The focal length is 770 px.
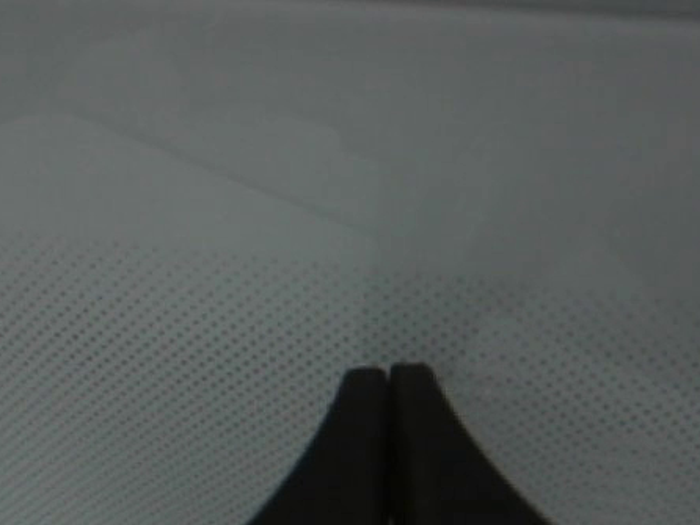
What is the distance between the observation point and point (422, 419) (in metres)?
0.099

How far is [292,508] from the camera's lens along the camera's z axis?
0.080 m

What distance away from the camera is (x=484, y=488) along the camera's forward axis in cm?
8.3

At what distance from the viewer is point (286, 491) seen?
84mm

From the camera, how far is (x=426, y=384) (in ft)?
0.363

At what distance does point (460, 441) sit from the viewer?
9.4 centimetres

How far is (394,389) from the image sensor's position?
0.359ft
